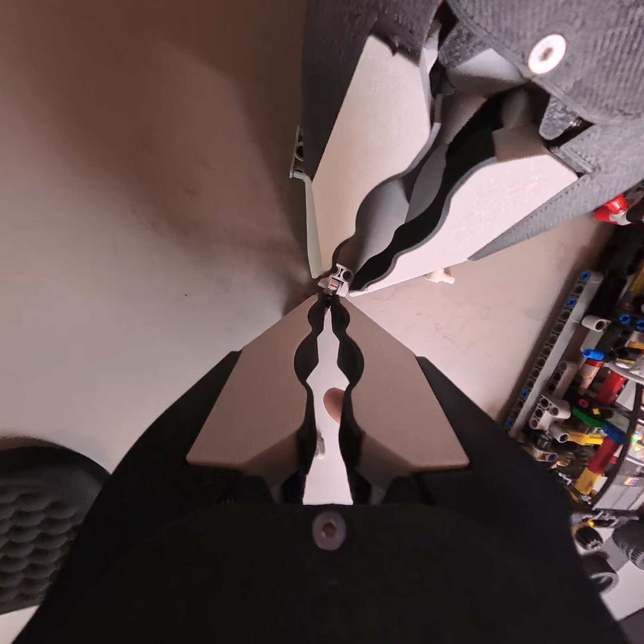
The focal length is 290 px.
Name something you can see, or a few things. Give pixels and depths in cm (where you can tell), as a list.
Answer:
- part-built lego car (624,391)
- grey connector (337,279): 15.5 cm

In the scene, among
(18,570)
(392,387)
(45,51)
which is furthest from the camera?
(18,570)

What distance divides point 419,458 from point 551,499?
0.025m

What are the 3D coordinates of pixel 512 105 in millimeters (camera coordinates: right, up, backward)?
(57, 64, -85)

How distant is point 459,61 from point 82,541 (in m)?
0.119

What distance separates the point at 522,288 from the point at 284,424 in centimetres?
16.7

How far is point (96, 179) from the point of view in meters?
0.140

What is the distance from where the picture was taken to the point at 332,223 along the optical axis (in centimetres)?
11.0

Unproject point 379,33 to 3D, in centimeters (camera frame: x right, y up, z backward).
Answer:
(1.3, 6.3, -6.4)

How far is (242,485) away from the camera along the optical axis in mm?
59

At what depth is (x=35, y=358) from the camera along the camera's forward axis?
17.0cm

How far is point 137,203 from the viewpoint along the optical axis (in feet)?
0.475

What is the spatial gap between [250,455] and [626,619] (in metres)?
0.536

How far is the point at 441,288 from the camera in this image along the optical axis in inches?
6.58

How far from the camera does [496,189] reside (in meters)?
0.085

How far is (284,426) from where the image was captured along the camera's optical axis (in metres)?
0.071

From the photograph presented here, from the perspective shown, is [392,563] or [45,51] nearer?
[392,563]

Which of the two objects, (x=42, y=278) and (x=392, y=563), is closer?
(x=392, y=563)
